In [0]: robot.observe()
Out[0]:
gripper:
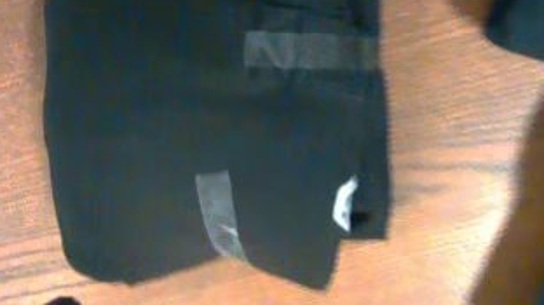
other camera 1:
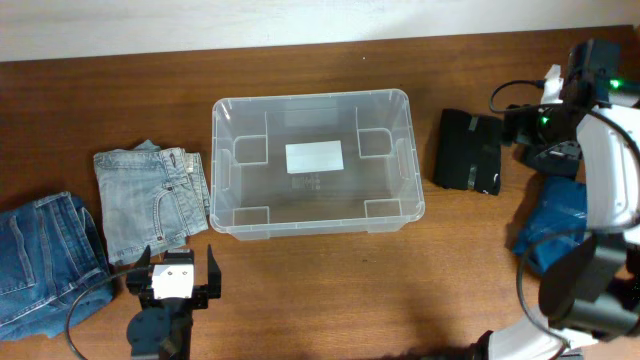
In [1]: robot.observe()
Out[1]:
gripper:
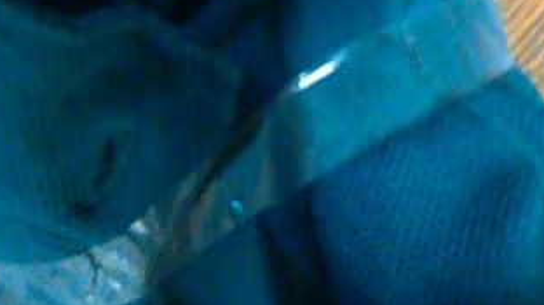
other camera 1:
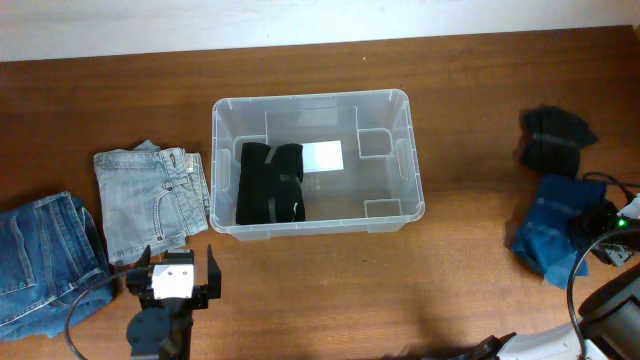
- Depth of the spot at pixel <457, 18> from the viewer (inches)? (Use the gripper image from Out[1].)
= 4.0
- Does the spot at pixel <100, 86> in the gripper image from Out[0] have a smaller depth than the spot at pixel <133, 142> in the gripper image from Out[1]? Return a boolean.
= false
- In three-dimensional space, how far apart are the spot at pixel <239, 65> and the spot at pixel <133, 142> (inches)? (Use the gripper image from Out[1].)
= 1.0
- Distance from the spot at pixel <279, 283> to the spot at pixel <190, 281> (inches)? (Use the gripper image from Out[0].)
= 1.7
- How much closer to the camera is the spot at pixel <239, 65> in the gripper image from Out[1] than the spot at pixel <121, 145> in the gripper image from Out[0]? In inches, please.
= 4.4
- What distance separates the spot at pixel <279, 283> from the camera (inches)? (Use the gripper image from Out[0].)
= 10.8
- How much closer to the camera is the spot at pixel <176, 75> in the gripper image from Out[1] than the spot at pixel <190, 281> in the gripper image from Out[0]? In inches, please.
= 6.7
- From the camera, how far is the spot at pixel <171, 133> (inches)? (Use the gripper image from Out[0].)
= 8.5
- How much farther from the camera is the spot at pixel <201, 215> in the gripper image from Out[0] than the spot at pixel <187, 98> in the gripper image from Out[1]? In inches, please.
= 4.3
